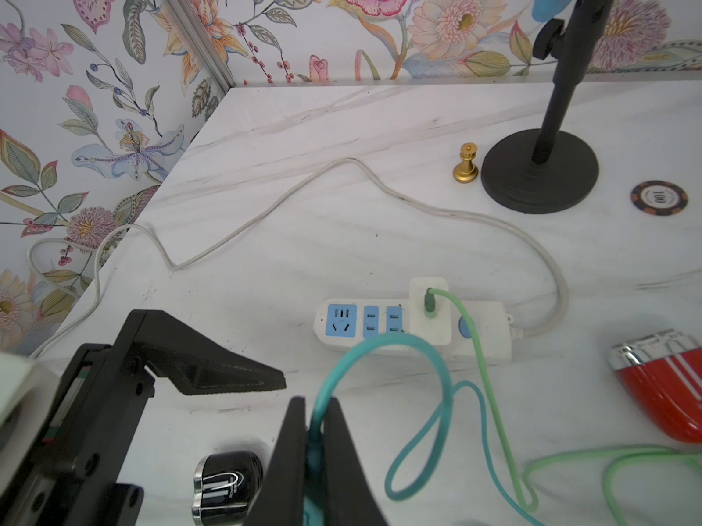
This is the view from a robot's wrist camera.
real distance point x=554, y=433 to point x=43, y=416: 339 mm
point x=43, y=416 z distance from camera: 74 mm
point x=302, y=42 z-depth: 546 mm
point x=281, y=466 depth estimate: 67 mm
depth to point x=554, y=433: 277 mm
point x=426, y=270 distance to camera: 363 mm
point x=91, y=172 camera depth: 504 mm
